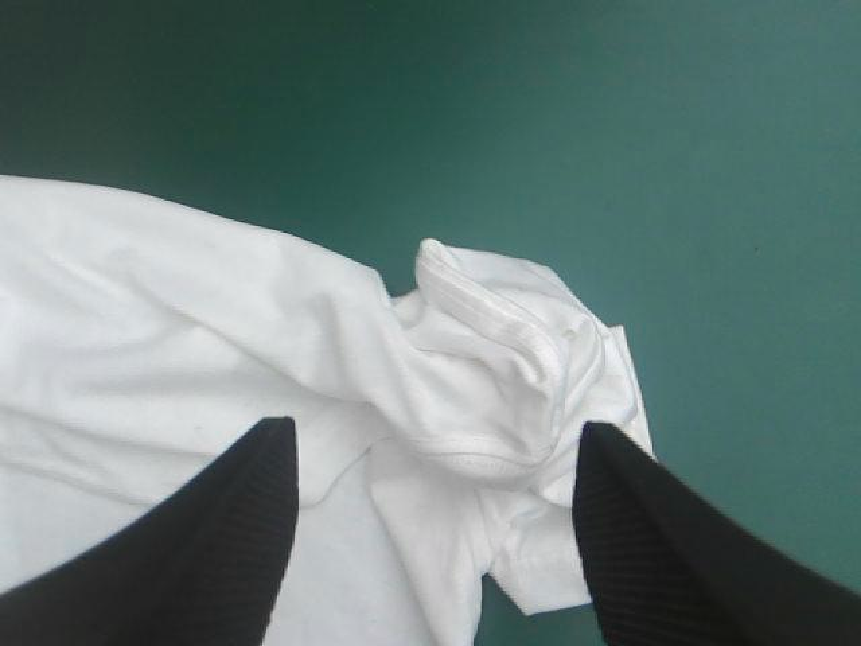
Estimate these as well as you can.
What's the approach distance from the fingertips to the white T-shirt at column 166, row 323 in centimetres? Round it.
=> 19
Is the white T-shirt left or right of the gripper, and by how much in centimetres? Round it. Use signs: + is right.
=> -13
